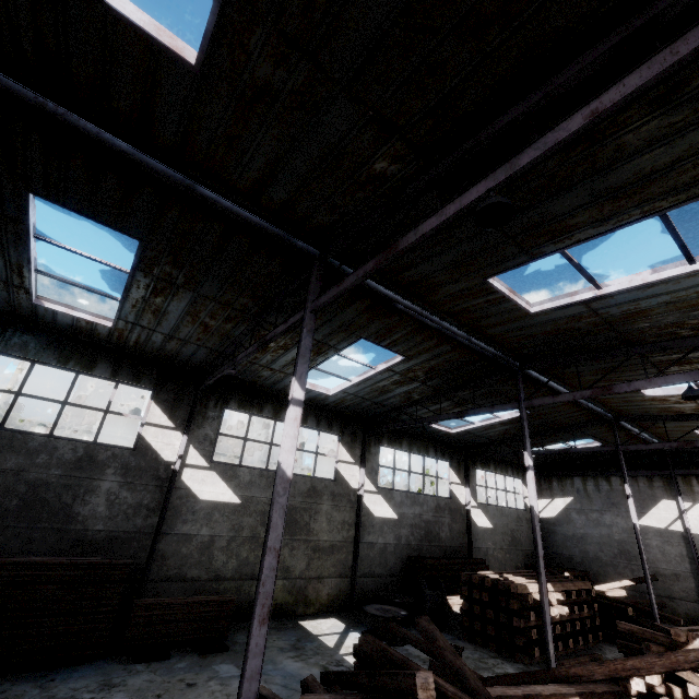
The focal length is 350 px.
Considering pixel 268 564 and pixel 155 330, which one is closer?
pixel 268 564

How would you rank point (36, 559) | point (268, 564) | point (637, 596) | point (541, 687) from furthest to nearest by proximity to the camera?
point (637, 596) > point (36, 559) > point (541, 687) > point (268, 564)

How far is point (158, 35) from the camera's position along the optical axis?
4.10m

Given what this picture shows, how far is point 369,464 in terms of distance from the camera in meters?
16.8

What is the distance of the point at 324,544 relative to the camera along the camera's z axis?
47.0 ft

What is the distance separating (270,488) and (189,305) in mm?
7905

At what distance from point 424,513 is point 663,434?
12.6 m

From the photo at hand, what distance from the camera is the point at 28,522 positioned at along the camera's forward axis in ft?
30.8

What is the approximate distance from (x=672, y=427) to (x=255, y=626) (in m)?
19.7

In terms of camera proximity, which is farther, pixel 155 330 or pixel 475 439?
pixel 475 439

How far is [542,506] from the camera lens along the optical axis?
79.5 feet

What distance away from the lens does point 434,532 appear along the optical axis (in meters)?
18.1

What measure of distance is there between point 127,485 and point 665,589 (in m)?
26.0

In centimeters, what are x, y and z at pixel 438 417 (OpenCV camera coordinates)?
(349, 268, 1372)

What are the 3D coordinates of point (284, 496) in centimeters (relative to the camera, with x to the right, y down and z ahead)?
(-104, 236, 561)

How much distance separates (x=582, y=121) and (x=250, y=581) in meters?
14.8

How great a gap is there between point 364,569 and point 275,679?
298 inches

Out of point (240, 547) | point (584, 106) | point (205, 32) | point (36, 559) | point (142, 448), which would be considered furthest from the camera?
point (240, 547)

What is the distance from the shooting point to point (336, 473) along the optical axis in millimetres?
15617

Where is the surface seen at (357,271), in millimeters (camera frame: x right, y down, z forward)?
(139, -1324, 5926)

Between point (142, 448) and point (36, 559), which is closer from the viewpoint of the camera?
point (36, 559)

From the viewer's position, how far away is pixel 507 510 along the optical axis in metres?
22.5

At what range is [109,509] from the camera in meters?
10.5
